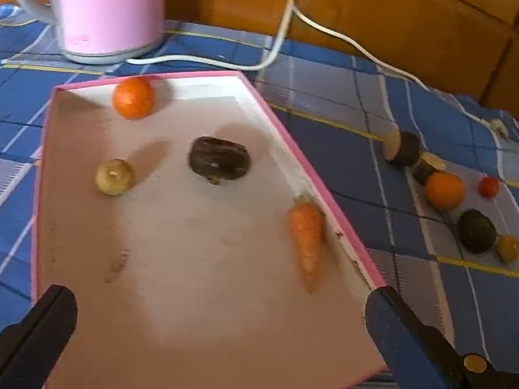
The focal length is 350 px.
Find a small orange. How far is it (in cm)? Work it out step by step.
Pixel: (133, 96)
Opposite edges: (112, 97), (155, 97)
Apparent size = 155 - 112 = 43 px
True size ≈ 3.8 cm
Depth = focal length · true size / apparent size = 350 · 3.8 / 43 = 30.9 cm
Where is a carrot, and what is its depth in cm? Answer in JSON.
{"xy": [306, 221], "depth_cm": 22.6}
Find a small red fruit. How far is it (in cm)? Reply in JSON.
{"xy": [488, 187], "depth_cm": 30.9}
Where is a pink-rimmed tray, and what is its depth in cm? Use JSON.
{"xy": [199, 338], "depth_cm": 17.8}
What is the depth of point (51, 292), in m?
0.093
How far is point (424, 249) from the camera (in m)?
0.251
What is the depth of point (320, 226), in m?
0.225
